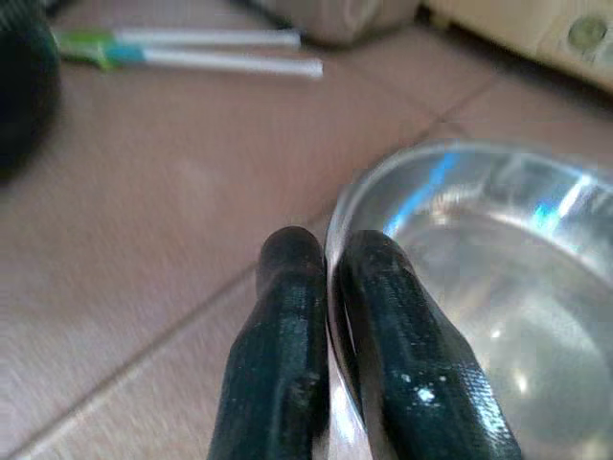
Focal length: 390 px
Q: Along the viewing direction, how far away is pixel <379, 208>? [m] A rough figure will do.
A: 0.16 m from the camera.
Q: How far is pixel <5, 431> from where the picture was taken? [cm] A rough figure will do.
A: That's 10 cm.
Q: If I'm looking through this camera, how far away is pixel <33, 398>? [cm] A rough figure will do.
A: Its depth is about 11 cm.
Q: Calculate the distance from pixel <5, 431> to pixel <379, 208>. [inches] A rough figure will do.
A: Roughly 5 in in a straight line.
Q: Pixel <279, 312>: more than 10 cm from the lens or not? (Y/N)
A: N.
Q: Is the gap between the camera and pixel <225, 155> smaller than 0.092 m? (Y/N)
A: N.
